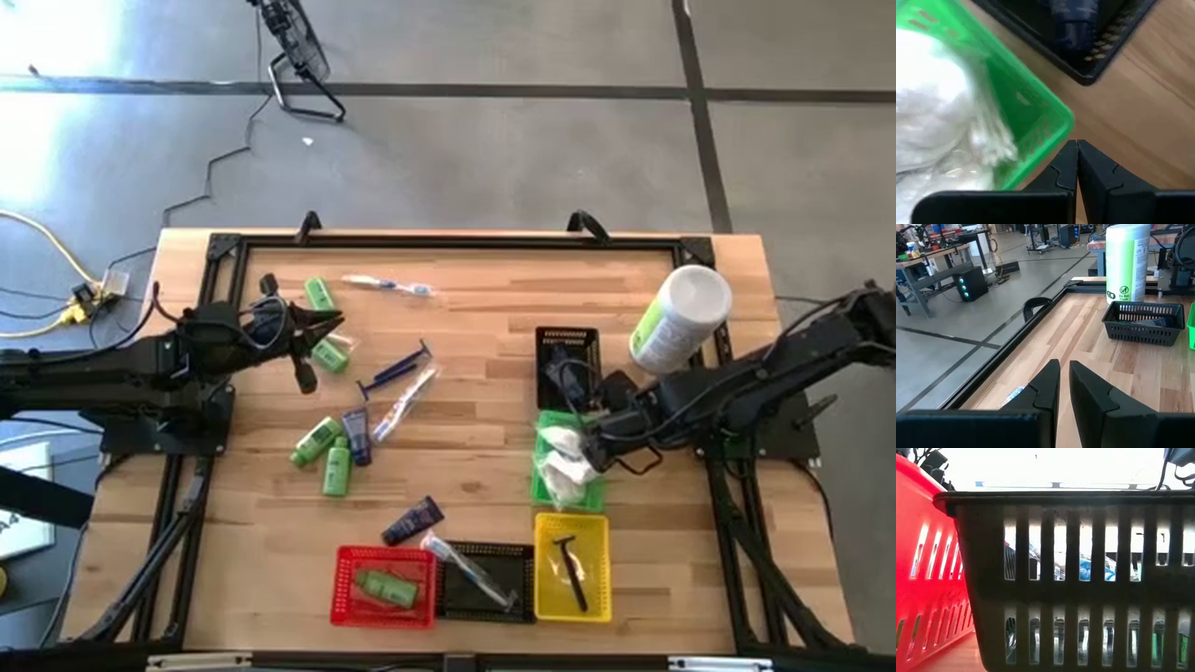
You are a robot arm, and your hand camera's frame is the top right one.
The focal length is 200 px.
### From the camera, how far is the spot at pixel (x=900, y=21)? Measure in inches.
About 4 inches

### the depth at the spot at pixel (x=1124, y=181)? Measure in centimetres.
About 6 centimetres

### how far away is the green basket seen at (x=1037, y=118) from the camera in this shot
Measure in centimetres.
About 14 centimetres

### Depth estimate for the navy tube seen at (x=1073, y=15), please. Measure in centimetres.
About 13 centimetres

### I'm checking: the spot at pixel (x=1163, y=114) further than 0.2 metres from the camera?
No

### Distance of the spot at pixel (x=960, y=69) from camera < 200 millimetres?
Yes

